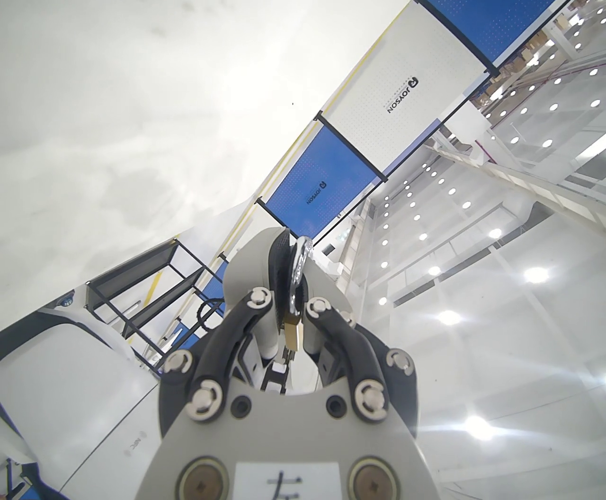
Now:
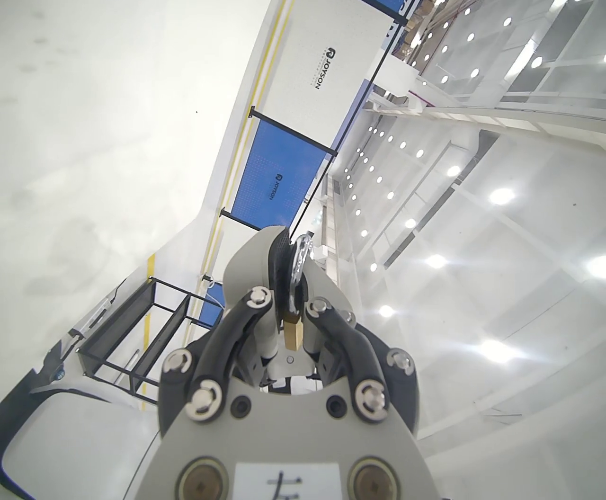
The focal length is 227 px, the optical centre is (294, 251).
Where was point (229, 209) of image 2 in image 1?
[265, 200]
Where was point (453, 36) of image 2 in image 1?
[536, 100]
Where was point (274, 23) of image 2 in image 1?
hidden
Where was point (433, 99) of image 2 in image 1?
[497, 156]
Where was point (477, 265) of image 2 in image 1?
[489, 335]
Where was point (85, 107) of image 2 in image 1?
[212, 68]
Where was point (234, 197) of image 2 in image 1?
[273, 190]
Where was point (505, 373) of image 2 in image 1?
[480, 452]
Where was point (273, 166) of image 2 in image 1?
[321, 173]
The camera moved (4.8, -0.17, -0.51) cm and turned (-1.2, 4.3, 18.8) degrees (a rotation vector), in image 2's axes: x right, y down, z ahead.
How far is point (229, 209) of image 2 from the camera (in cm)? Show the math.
In image 1: (265, 200)
Lens distortion: small
With the camera's turn undone = (265, 200) rotated by (1.2, -4.3, -18.8) degrees = (232, 209)
Parallax in x = 232 − 229 = 3 px, too small to triangulate
Estimated depth ≈ 361.0 cm
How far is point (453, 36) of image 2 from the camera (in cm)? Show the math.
In image 1: (536, 100)
Lens distortion: too large to triangulate
Estimated depth ≈ 913.3 cm
